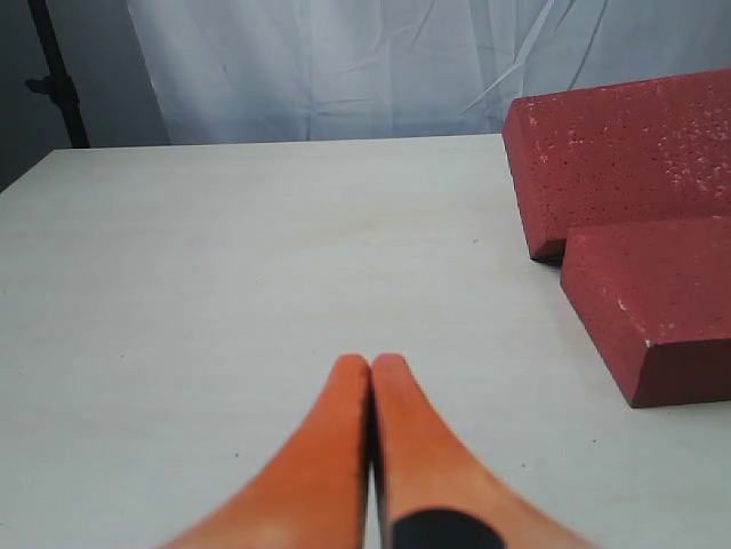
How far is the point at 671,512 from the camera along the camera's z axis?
0.27 m

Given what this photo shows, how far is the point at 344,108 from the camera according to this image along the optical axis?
0.71 meters

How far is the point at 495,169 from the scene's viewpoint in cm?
58.7

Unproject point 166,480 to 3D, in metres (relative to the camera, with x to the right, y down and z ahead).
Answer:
(-0.104, 0.122, 0.299)

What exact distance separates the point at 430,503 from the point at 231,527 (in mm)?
23

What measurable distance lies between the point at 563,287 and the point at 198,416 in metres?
0.26

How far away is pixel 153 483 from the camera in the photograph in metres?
0.30

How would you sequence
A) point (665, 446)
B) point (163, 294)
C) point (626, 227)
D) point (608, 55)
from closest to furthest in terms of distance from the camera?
point (665, 446) → point (626, 227) → point (163, 294) → point (608, 55)

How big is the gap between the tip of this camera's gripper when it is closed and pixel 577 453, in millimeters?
225

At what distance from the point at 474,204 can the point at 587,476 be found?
0.29 meters

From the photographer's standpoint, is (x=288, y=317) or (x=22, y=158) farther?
(x=22, y=158)

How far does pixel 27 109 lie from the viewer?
74.1 cm

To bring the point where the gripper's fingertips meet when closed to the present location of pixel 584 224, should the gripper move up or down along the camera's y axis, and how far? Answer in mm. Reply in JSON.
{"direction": "up", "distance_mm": 50}

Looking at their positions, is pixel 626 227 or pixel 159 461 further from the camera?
pixel 626 227

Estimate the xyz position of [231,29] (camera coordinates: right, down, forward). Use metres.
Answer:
(-0.156, -0.259, 0.667)

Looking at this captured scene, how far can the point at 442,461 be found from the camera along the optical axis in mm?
77

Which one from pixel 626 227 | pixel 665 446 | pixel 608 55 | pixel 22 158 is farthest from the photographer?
pixel 22 158

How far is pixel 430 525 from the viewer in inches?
2.42

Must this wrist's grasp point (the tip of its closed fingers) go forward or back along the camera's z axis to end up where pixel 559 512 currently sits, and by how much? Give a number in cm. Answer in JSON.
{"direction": "forward", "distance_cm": 15.4}

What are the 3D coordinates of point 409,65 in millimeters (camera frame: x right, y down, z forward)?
(54, -219, 673)

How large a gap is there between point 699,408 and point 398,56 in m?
0.49

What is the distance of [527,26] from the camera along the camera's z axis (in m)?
0.64

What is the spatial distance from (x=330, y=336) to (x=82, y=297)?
201mm

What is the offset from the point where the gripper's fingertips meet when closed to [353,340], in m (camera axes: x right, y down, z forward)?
(-0.009, 0.030, 0.260)

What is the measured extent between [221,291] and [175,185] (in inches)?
8.13

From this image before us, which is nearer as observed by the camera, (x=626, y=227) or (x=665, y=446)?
(x=665, y=446)

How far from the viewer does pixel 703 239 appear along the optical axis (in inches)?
14.54
